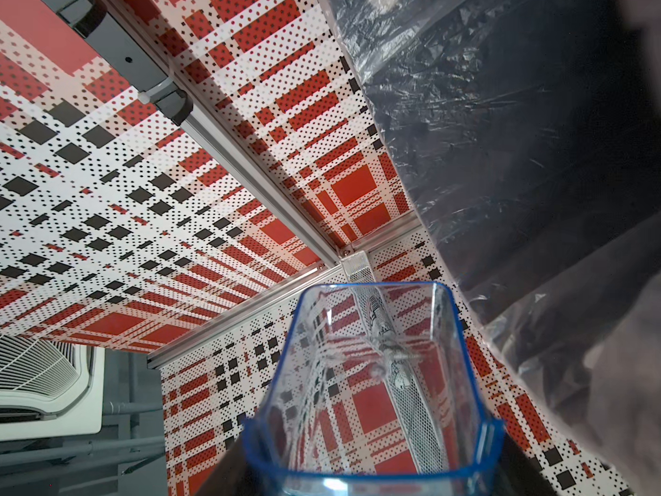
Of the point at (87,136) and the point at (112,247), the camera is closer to the point at (87,136).
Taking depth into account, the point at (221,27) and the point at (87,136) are eighteen centimetres apart.
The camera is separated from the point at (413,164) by twenty-three centimetres.
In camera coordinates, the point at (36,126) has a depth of thirty-five centimetres.
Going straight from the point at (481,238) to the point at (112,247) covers fifty-one centimetres.
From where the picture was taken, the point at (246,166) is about forty-two centimetres away.
